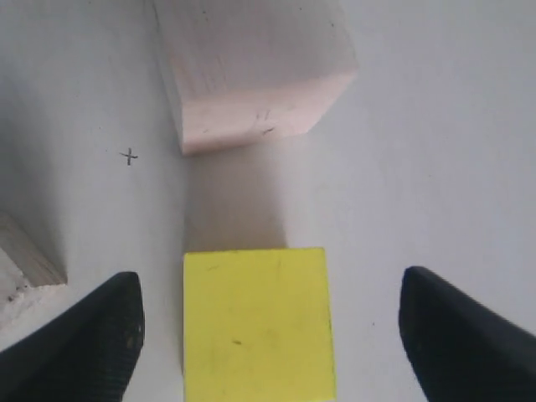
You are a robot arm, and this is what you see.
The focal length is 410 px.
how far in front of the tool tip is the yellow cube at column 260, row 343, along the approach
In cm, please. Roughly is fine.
3

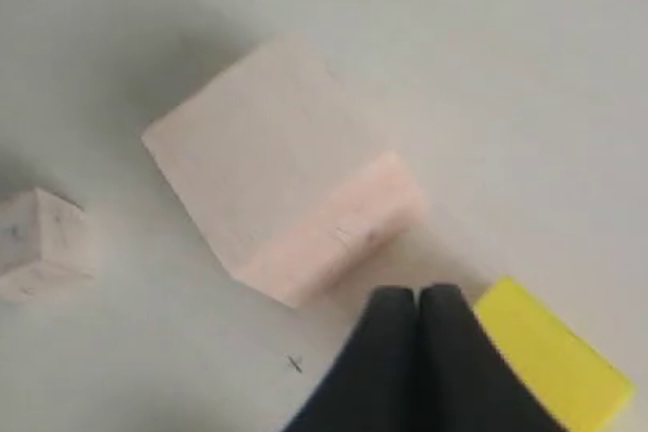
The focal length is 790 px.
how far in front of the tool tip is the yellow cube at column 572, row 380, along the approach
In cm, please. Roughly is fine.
12

